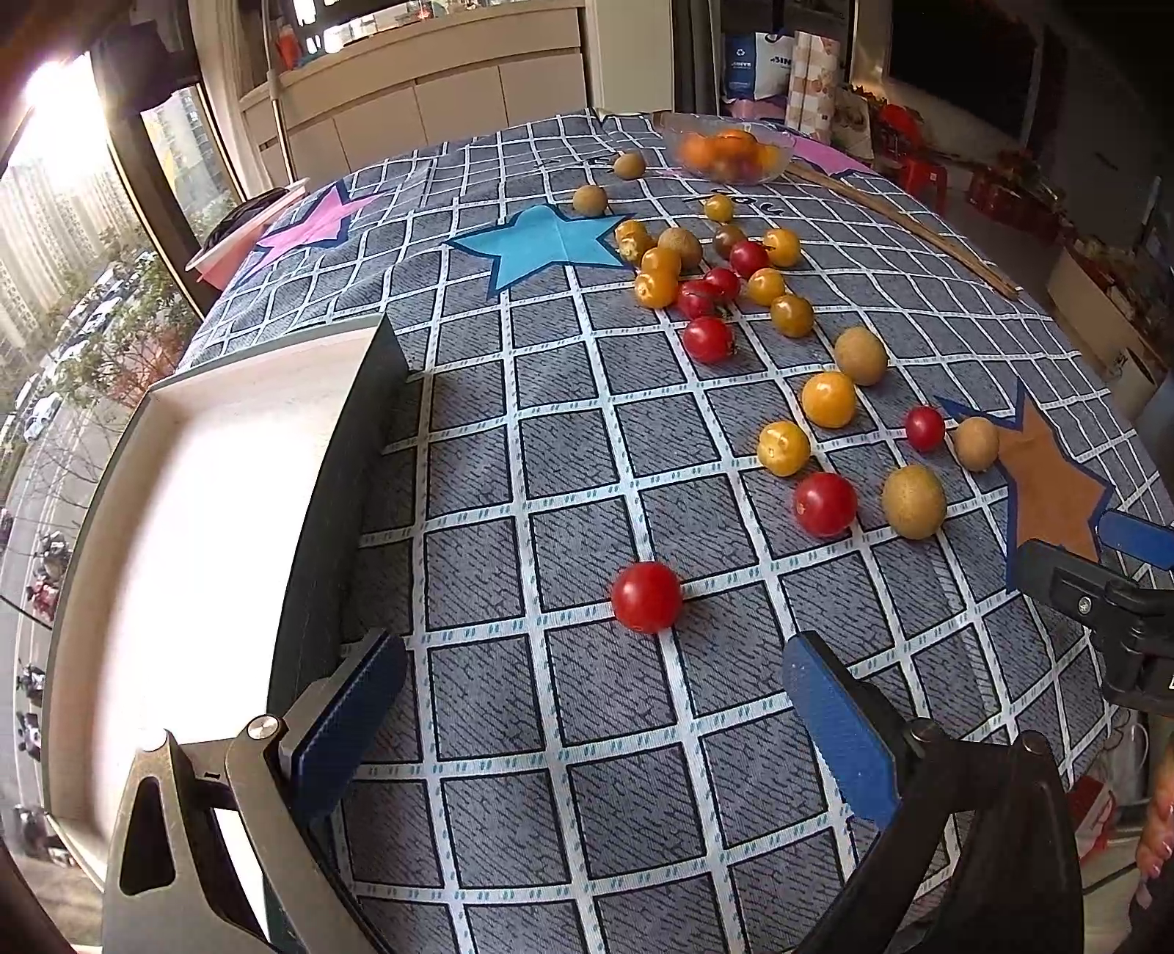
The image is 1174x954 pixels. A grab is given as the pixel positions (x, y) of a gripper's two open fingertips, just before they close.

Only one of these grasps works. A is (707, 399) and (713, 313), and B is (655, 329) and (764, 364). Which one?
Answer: B

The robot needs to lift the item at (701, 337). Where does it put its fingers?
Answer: [[668, 342], [744, 356]]

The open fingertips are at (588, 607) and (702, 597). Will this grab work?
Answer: Yes

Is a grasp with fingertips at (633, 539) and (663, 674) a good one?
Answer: Yes

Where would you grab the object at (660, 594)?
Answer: [[579, 595], [713, 612]]

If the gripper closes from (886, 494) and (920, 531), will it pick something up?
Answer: No

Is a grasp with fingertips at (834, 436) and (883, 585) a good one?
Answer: No

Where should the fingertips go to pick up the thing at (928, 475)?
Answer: [[861, 467], [943, 561]]

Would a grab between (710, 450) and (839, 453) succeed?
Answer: Yes

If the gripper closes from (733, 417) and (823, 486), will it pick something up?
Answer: No

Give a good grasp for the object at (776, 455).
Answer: [[741, 459], [816, 456]]

